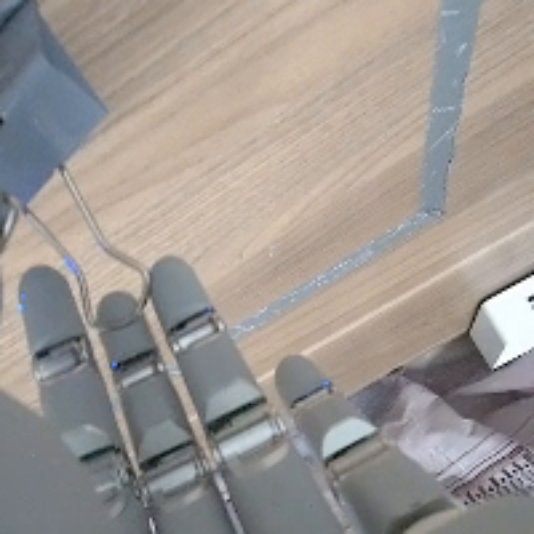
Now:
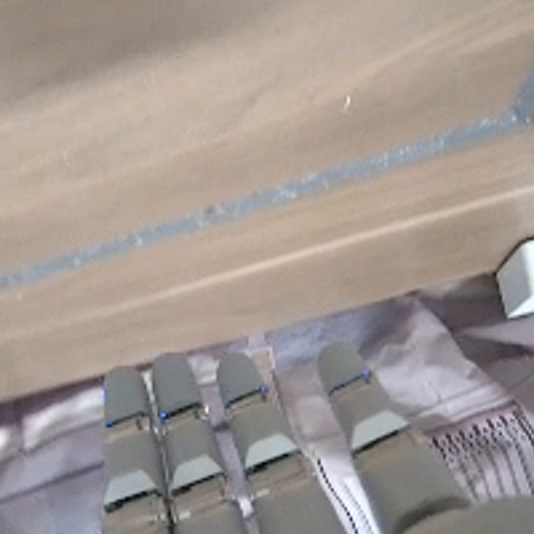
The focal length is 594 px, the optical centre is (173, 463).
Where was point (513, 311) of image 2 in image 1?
[495, 362]
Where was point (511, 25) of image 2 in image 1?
[392, 154]
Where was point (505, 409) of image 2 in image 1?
[516, 456]
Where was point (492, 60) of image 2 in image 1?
[387, 181]
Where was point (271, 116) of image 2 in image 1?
[209, 277]
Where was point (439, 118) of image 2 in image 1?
[359, 235]
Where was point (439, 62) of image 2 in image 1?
[341, 197]
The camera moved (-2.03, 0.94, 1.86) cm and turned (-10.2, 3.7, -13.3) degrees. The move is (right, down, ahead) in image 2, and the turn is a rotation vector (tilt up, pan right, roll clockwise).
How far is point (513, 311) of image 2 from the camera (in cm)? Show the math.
In image 1: (495, 362)
Lens distortion: small, but non-square pixels can throw off triangulation
Estimated depth ≈ 56.1 cm
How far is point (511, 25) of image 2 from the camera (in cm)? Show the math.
In image 1: (392, 154)
Lens distortion: small, but non-square pixels can throw off triangulation
Estimated depth ≈ 26.2 cm
